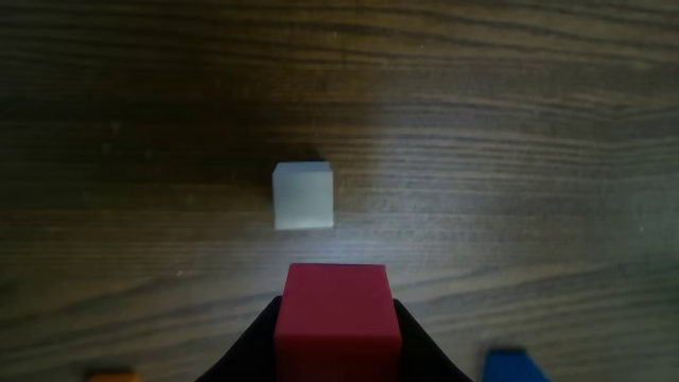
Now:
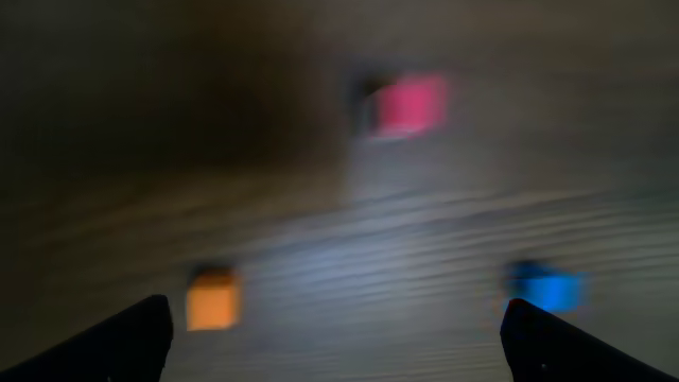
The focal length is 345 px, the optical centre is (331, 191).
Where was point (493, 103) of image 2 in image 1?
[473, 153]
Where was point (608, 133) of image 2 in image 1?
[642, 184]
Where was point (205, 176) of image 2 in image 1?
[84, 265]
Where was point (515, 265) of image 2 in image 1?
[498, 353]
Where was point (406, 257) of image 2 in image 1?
hidden
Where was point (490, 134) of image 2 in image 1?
[467, 195]
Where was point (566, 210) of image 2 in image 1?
[571, 286]
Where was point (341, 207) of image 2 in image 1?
[263, 294]
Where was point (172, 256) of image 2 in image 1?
[58, 356]
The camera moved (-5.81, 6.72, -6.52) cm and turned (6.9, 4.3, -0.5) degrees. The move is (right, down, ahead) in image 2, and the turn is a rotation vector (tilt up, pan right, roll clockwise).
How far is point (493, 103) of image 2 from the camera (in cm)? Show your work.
In image 1: (473, 153)
Lens distortion: small
Corrected for the turn = (473, 153) rotated by (-6.9, -4.3, 0.5) degrees = (443, 196)
Shift in y = 196 - 103 = 93 px
Pixels from centre = 196 - 191 = 5 px
Depth = (focal length · move down - pixels from centre · move ahead) / shift = (345 · 6.72 - 5 · (-6.52)) / 93 = (2318.4 - (-32.6)) / 93 = 2351 / 93 = 25.3 cm
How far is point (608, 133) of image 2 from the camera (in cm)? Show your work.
In image 1: (642, 184)
Lens distortion: small
Corrected for the turn = (642, 184) rotated by (-6.9, -4.3, 0.5) degrees = (599, 227)
Shift in y = 227 - 133 = 94 px
Pixels from centre = 227 - 191 = 36 px
Depth = (focal length · move down - pixels from centre · move ahead) / shift = (345 · 6.72 - 36 · (-6.52)) / 94 = (2318.4 - (-234.72)) / 94 = 2553.12 / 94 = 27.2 cm
